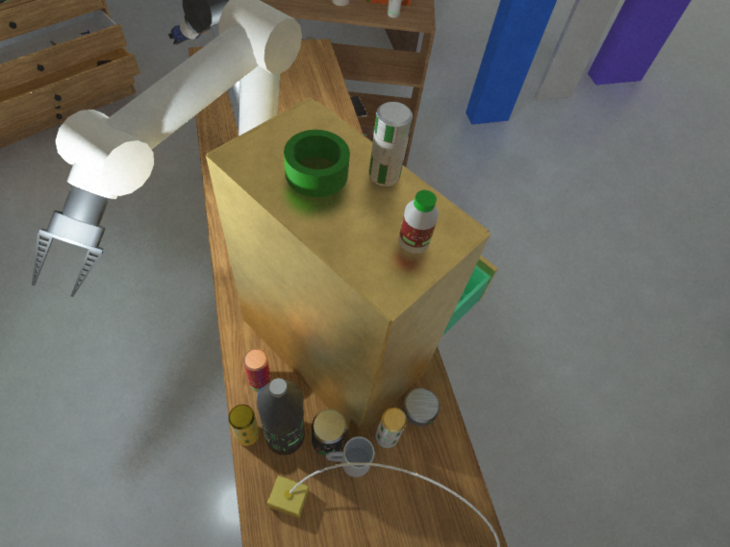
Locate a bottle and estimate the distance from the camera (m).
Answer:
(282, 415), 0.959 m

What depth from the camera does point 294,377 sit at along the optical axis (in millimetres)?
1263

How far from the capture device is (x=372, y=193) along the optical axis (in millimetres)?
839

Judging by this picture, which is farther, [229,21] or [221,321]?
[221,321]

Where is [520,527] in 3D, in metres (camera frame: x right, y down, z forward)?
(0.533, 0.869, 1.770)

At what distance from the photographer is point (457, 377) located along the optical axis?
6.725 ft

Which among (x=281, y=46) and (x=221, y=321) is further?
(x=221, y=321)

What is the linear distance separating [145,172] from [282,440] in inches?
23.07

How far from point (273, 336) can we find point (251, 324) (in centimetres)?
11.4

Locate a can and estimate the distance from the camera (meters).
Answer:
(390, 143), 0.768 meters

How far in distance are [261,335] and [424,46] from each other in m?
1.530

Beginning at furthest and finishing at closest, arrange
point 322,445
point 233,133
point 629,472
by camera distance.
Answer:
point 629,472
point 233,133
point 322,445

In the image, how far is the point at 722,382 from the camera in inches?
84.34

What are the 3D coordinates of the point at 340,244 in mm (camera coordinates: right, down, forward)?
(-36, -43, 778)

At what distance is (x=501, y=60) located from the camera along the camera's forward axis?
2555mm

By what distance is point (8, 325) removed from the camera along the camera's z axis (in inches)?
78.88

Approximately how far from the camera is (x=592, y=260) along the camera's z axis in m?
2.435

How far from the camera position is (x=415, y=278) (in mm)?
756

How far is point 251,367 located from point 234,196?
42.4 cm

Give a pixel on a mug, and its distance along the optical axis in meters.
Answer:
[354,454], 1.172 meters
